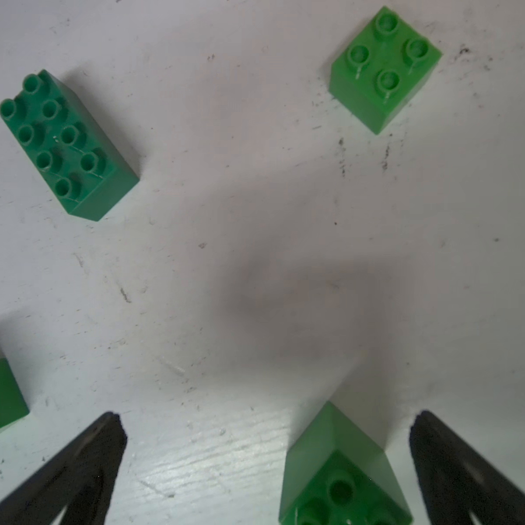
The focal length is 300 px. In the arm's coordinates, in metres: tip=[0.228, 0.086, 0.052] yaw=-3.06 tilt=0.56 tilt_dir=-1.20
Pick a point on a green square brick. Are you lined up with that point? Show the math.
Green square brick: pixel (338, 458)
Spot straight below the gripper: (285, 381)
Gap right in the picture ≈ 0.022 m
Gap up in the picture ≈ -0.011 m
Picture right, in the arm's axes = (cos(yaw), sin(yaw)) = (cos(-3.06), sin(-3.06)) = (-0.997, -0.082)
Picture up, in the arm's axes = (-sin(yaw), cos(yaw)) = (0.082, -0.997)
Move = gap right * picture right + gap up * picture up = 0.022 * (-0.997, -0.082) + (-0.011) * (0.082, -0.997) = (-0.023, 0.009) m
Target = tip + move = (0.228, 0.086) + (-0.023, 0.009) = (0.205, 0.095) m
Distance to move = sqrt((-0.023)^2 + 0.009^2) = 0.025 m
Lined up (within 0.02 m)? 0.025 >= 0.02, so no
